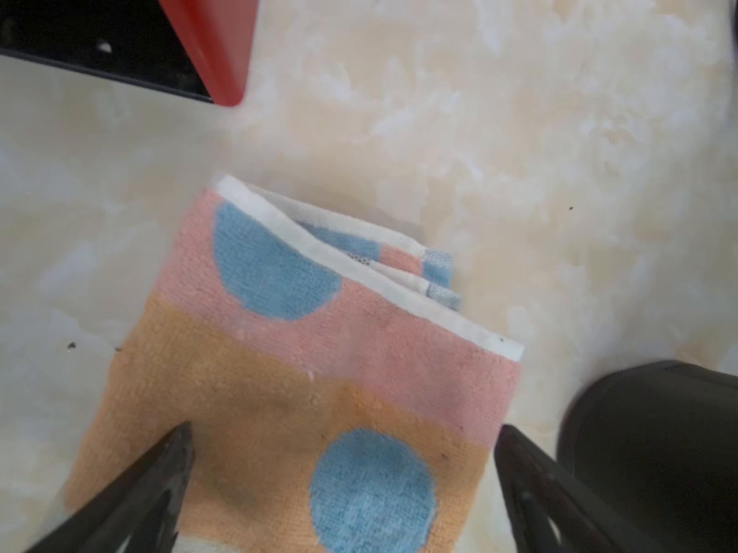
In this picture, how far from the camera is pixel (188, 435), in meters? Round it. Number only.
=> 0.09
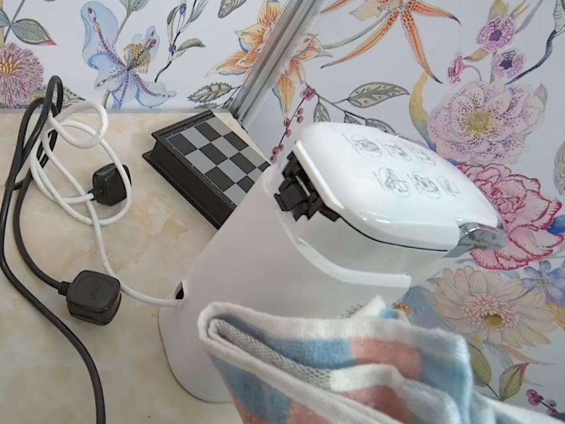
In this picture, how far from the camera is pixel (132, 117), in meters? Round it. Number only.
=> 0.59
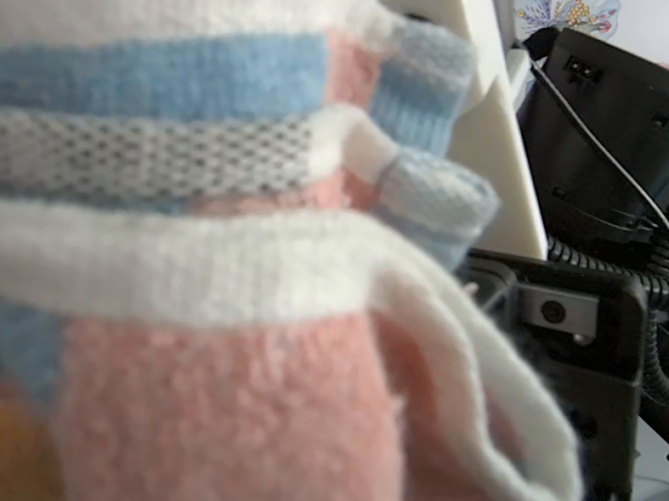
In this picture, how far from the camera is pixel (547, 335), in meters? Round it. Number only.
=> 0.15
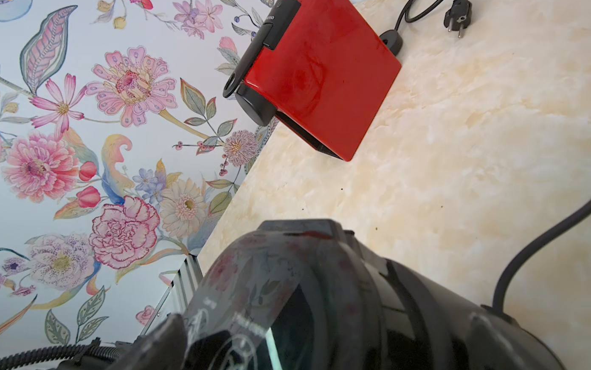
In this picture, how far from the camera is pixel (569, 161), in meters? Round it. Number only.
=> 0.22
